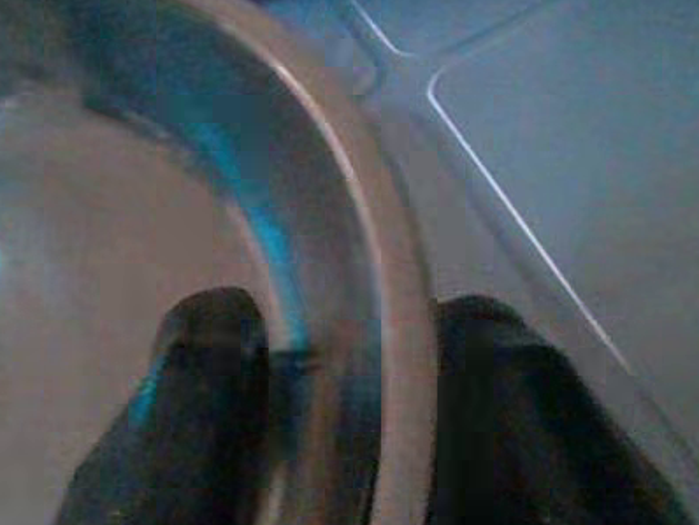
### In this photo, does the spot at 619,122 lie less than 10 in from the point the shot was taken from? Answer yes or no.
yes

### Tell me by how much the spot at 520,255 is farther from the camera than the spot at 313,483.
0.9 in

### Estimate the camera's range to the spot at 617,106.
5.0 in

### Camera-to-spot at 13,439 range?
4.2 in

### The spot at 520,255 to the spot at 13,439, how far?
3.3 in

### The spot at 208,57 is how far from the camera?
4.5 in

